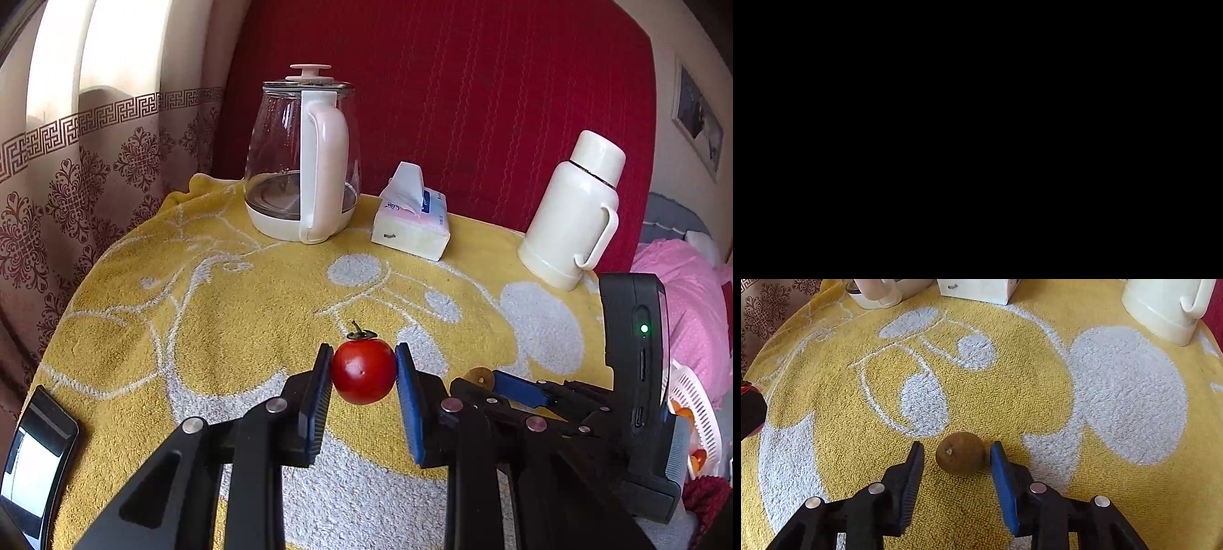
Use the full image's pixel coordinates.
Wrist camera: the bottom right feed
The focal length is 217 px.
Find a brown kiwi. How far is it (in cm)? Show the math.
Location: (960, 452)
Edge pixels: (962, 431), (962, 475)
Apparent size = 475 − 431 = 44 px
Actual size ≈ 2.5 cm
Depth = focal length × actual size / apparent size = 217 × 2.5 / 44 = 12.3 cm
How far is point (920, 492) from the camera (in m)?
0.12
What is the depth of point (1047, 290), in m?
0.24
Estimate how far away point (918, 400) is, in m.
0.16
